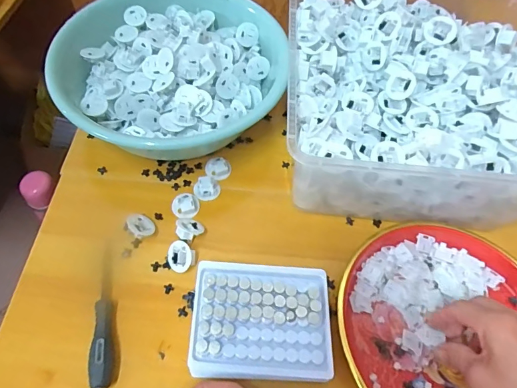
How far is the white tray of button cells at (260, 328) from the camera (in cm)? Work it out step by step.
Edges: (191, 321), (330, 321)
Actual size: about 13.8 cm
Size in the image = 330 - 191 = 139 px
Focal length: about 390 px
Distance from the camera = focal length * actual size / size in the image = 390 * 13.8 / 139 = 38.7 cm
